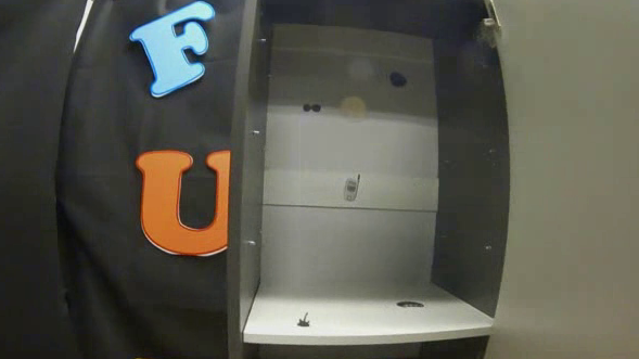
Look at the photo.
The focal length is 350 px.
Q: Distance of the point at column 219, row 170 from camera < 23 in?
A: No.
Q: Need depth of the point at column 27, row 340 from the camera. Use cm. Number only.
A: 55.4
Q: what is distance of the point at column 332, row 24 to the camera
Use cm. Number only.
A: 68.2
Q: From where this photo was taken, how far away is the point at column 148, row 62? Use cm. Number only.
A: 89.7
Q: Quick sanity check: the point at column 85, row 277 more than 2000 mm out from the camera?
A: No.
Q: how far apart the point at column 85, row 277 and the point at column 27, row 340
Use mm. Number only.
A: 278
